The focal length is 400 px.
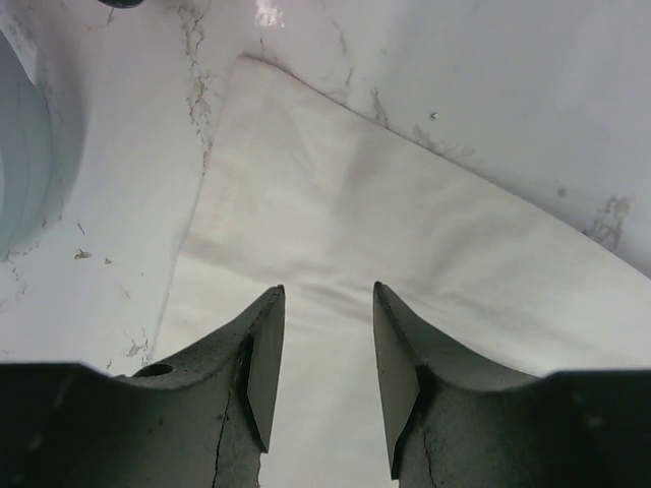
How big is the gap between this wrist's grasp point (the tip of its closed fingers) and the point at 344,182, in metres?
0.082

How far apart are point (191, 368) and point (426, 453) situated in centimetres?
4.6

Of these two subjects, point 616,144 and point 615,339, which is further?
point 615,339

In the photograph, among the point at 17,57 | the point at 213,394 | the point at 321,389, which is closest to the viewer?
the point at 213,394

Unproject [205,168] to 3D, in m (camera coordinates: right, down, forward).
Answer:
(-0.067, -0.041, 0.213)

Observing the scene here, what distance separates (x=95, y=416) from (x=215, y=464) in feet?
0.125

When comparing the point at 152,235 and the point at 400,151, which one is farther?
the point at 152,235

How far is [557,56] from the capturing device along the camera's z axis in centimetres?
18.8

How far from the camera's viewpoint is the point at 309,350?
245 millimetres

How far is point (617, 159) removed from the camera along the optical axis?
0.201 metres

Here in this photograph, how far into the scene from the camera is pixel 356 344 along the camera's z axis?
242 mm

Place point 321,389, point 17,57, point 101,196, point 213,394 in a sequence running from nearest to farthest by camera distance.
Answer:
point 213,394, point 17,57, point 101,196, point 321,389

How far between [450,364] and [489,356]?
0.183 m

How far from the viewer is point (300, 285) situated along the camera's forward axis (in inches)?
9.11

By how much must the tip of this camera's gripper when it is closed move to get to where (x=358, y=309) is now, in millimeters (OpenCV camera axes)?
(18, 19, 85)

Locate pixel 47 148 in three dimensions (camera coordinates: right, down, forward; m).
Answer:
(-0.145, -0.049, 0.202)

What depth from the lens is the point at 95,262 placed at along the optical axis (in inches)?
9.18

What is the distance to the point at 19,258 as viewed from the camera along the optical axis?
0.769ft

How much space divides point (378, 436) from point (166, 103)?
0.239m

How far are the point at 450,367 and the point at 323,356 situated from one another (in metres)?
0.178

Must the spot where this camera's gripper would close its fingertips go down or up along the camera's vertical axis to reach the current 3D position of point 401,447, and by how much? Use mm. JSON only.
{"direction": "down", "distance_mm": 29}

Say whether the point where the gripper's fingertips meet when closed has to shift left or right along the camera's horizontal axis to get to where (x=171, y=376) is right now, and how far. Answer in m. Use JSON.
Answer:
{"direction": "left", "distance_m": 0.026}

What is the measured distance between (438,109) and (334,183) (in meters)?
0.064

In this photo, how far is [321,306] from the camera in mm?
235

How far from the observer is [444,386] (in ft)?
0.201

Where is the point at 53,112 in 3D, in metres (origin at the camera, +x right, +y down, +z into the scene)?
(-0.146, -0.070, 0.207)
